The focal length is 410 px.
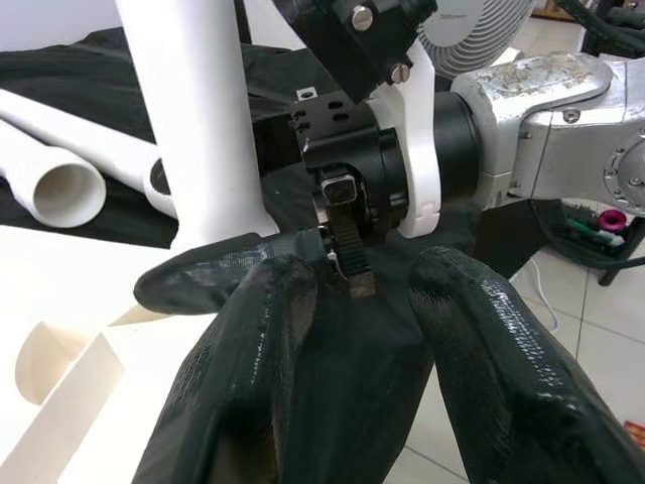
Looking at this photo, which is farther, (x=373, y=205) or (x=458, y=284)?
(x=373, y=205)

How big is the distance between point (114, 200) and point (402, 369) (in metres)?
0.232

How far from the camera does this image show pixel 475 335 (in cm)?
6.6

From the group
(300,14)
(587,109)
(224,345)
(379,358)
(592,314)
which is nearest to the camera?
(224,345)

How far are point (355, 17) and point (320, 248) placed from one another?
0.248ft

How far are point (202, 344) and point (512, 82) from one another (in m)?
0.145

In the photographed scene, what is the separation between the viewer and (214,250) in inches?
5.71

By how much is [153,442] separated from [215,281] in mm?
83

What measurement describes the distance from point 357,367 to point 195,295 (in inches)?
4.16

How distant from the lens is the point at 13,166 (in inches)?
11.35

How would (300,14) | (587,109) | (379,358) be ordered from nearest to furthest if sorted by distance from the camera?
(300,14)
(587,109)
(379,358)

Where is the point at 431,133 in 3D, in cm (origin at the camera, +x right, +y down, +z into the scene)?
(3.7, -3.8, 14.4)

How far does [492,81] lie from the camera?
0.500 ft

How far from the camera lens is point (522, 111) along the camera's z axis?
0.480ft

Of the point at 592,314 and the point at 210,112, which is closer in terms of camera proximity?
the point at 210,112

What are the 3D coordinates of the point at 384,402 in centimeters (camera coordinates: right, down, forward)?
(2.8, 7.8, 19.8)

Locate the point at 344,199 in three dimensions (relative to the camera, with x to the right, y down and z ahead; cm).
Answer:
(0.6, -1.5, 14.6)

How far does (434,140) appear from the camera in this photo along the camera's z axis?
0.151m

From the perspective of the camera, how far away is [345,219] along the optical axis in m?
0.150

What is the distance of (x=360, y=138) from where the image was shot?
145 millimetres

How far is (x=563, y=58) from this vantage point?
0.157m

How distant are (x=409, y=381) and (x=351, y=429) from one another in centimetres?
3.9
